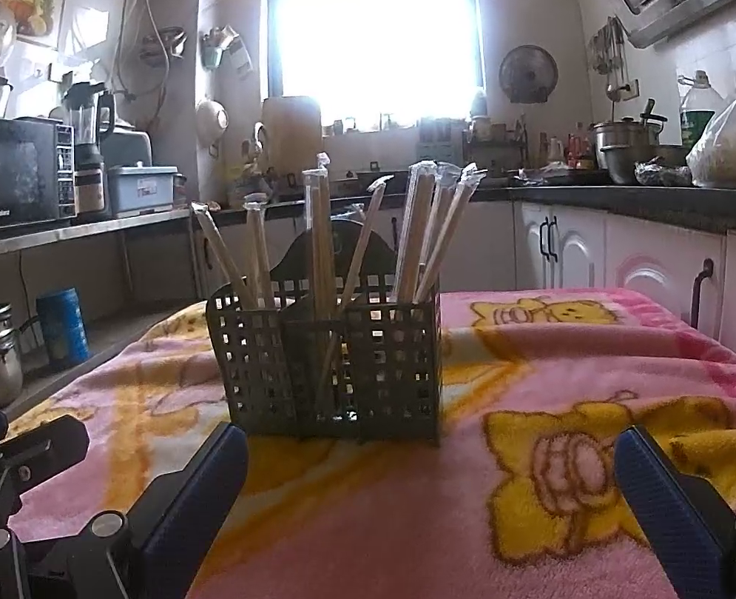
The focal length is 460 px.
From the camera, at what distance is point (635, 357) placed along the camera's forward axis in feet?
1.339

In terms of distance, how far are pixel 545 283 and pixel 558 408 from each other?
103.3cm

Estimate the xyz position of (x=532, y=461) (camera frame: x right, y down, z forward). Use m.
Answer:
(0.107, 0.109, 0.276)

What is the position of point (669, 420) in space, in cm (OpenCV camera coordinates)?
(22.5, 9.3, 28.0)

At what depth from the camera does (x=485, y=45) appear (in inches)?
76.95

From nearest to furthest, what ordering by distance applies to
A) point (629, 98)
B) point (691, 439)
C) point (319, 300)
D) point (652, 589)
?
point (652, 589) → point (691, 439) → point (319, 300) → point (629, 98)

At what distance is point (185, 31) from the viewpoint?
69.98 inches

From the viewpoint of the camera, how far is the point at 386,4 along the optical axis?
6.733 ft

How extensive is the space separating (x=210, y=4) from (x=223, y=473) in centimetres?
247.9

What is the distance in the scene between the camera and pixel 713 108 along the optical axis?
87.9 cm

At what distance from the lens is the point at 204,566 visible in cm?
21.0

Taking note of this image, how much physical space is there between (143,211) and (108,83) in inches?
27.46

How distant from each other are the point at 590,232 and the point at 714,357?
1.879 ft

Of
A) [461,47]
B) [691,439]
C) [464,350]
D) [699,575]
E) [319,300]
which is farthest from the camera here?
[461,47]

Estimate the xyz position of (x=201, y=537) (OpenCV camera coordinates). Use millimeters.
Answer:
(-38, 51, 85)

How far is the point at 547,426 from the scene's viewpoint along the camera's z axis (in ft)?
1.027

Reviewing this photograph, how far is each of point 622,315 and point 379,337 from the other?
41.8 centimetres

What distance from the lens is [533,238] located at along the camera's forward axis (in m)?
1.373

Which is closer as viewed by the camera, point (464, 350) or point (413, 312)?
point (413, 312)

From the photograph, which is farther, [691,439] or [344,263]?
[344,263]

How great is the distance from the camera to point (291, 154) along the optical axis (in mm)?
2126

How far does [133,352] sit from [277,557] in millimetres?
492

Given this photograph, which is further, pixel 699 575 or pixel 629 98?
pixel 629 98
